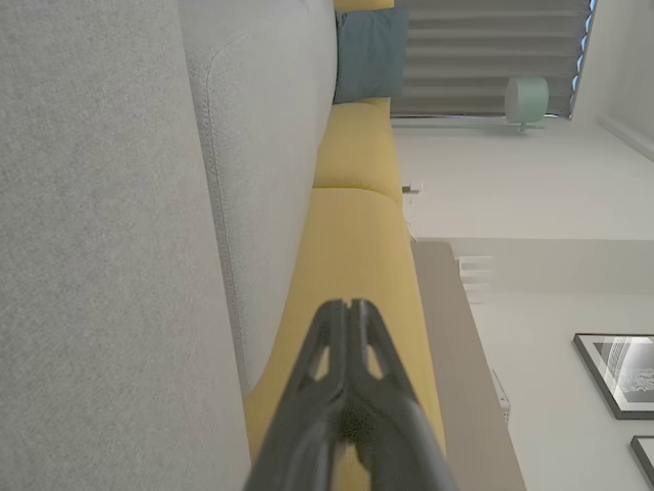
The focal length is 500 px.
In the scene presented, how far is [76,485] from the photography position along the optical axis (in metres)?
0.221

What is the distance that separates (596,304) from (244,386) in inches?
72.86

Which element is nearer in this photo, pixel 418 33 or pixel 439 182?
pixel 439 182

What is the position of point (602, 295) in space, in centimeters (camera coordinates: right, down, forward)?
(122.9, 22.3, 216.3)

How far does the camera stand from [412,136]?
131.75 inches

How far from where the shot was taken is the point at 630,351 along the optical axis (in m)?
1.789

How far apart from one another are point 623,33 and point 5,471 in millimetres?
4177

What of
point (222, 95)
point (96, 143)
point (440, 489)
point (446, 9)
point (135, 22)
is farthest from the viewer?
point (446, 9)

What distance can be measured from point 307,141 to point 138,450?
105.8 centimetres

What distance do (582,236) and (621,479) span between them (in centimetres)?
106.0

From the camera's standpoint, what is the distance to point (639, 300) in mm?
2131

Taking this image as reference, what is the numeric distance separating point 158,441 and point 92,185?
162 mm

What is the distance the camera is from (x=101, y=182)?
0.250 metres

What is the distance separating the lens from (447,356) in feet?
4.750

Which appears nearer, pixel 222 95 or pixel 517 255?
pixel 222 95

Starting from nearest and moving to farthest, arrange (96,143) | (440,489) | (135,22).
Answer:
(440,489), (96,143), (135,22)

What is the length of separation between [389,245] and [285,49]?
0.614 metres

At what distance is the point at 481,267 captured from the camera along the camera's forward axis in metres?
2.115

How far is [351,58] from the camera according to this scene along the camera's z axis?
8.764 ft

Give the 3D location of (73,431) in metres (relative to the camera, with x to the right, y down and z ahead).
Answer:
(-0.114, 0.084, 0.221)

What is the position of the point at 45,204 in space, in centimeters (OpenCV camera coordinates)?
(-11.4, -1.7, 20.6)

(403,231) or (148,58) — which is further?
(403,231)

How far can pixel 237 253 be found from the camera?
681mm
